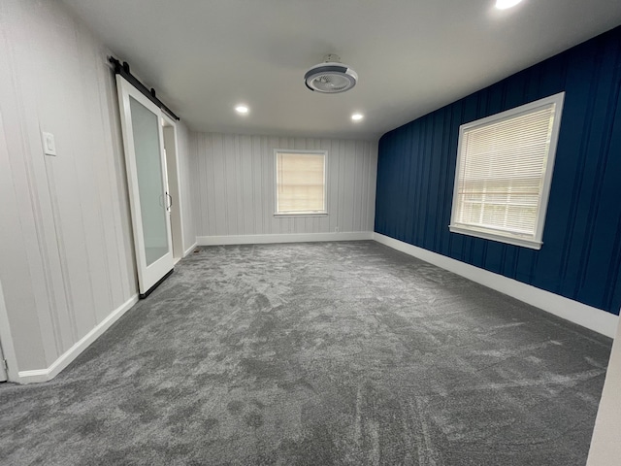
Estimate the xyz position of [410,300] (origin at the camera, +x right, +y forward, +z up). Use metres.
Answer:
(1.11, 2.77, -0.75)

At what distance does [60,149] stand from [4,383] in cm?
150

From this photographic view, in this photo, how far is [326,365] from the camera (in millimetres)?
1722

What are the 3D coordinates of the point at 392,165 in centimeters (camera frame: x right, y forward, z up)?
(177, 542, 146)

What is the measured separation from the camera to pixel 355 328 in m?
2.19

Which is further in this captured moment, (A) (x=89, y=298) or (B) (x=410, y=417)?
(A) (x=89, y=298)

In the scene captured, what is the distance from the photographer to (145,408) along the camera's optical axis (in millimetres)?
1361

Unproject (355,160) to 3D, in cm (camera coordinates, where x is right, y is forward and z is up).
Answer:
(109, 605, 175)

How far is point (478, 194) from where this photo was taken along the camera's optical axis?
3.36m

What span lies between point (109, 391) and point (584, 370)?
304 cm

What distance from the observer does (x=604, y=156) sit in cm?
214

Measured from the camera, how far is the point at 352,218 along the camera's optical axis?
6285mm

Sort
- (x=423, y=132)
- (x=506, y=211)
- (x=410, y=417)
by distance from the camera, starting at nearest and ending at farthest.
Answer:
(x=410, y=417), (x=506, y=211), (x=423, y=132)

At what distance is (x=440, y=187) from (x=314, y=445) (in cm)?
392

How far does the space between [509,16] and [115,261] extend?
12.5ft

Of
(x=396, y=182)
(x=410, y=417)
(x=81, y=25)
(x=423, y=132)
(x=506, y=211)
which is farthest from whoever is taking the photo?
(x=396, y=182)

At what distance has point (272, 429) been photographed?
1.25 meters

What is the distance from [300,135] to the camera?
5.56 m

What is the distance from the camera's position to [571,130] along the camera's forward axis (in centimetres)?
234

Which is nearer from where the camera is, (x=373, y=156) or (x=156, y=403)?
(x=156, y=403)

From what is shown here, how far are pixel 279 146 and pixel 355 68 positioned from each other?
3.22 meters

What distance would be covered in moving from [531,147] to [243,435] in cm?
365

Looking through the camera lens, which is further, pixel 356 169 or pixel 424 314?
pixel 356 169
